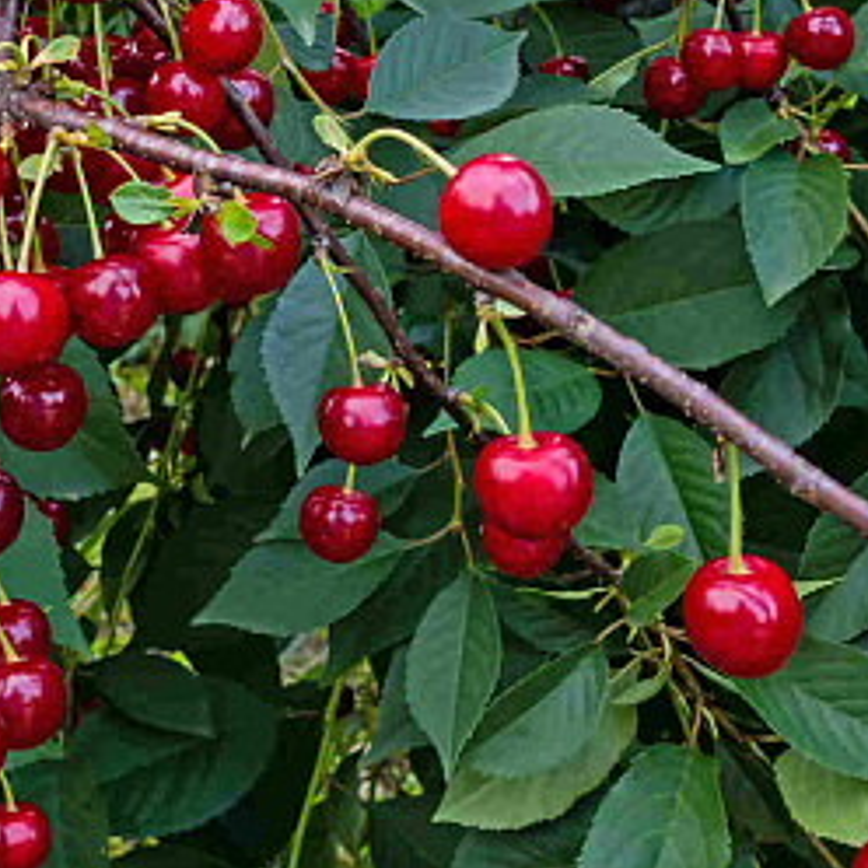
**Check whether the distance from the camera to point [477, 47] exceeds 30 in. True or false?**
False.

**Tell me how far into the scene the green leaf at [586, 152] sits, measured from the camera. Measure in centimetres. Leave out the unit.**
44

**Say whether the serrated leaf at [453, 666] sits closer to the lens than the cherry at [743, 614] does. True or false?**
False.

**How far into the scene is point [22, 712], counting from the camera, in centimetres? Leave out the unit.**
41

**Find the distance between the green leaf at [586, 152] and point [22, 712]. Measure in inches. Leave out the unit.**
6

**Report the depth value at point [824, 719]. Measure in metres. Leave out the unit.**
0.44

